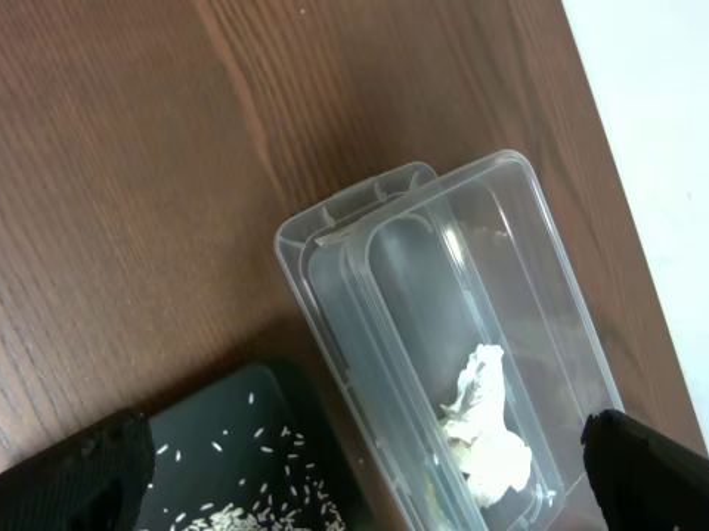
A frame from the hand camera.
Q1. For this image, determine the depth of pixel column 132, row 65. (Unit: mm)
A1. Roughly 283mm.

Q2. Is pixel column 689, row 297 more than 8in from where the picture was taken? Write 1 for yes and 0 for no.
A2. 1

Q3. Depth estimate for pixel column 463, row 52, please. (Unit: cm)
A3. Roughly 39.9cm.

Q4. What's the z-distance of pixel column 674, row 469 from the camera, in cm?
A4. Roughly 6.8cm.

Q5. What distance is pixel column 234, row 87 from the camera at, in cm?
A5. Roughly 31.1cm.

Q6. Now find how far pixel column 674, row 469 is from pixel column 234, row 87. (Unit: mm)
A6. Roughly 308mm.

